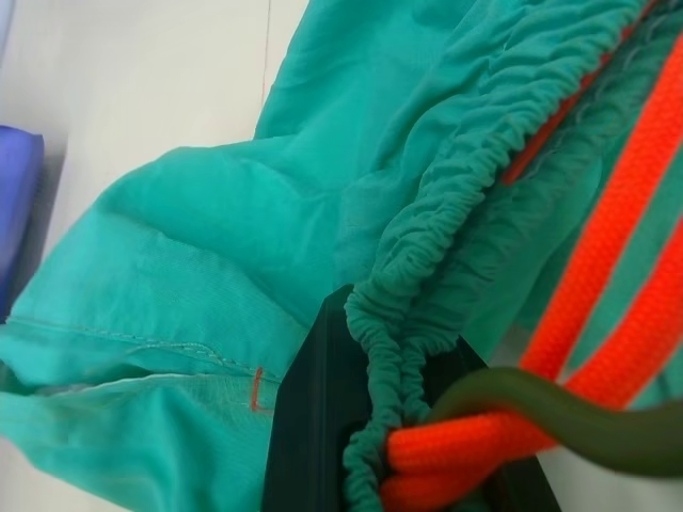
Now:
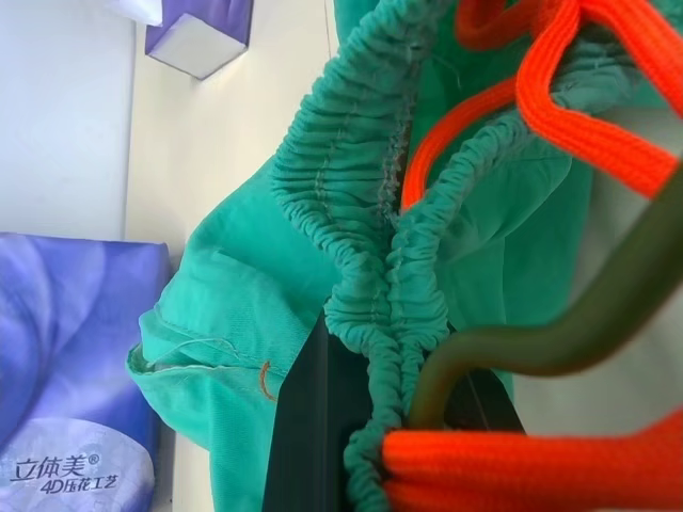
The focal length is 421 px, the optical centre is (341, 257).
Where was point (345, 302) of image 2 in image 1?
moved
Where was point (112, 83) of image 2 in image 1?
out of view
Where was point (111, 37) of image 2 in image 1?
out of view
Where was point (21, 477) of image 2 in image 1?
out of view
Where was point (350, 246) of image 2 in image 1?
moved
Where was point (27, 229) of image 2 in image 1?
out of view
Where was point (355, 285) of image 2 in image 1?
moved
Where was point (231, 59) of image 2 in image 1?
out of view
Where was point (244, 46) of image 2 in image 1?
out of view
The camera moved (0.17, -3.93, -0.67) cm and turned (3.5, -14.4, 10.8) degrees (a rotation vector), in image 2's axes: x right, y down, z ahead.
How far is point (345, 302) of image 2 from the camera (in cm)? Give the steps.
In image 1: it moved, so can't triangulate
Depth ≈ 6.7 cm
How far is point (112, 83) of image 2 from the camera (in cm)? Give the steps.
In image 1: out of view, so can't triangulate
Depth ≈ 56.3 cm
